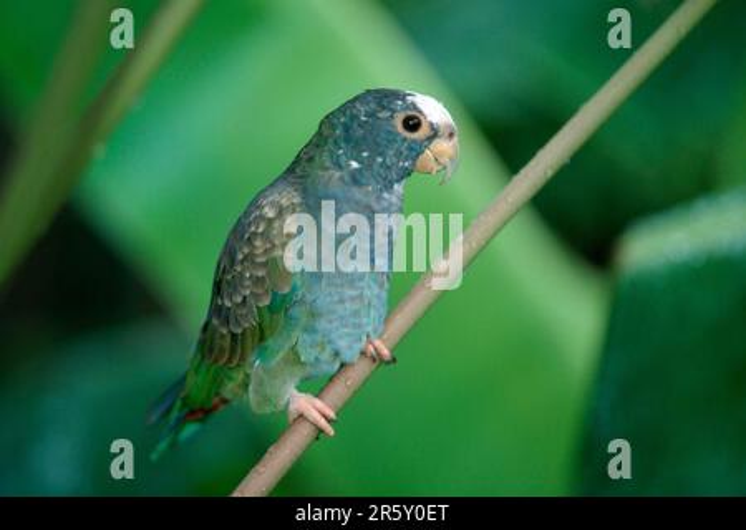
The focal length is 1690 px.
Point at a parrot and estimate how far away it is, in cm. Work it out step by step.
Location: (309, 303)
Edge pixels: (156, 456), (415, 95)
Size in the image = √((415 − 156)² + (456 − 95)²) = 444 px
Real size ≈ 23.0 cm
Distance from the camera = focal length × real size ÷ size in the image = 1690 × 23.0 ÷ 444 = 87.5 cm
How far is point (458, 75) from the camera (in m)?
1.033
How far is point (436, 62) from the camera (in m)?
1.031
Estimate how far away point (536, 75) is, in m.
1.052
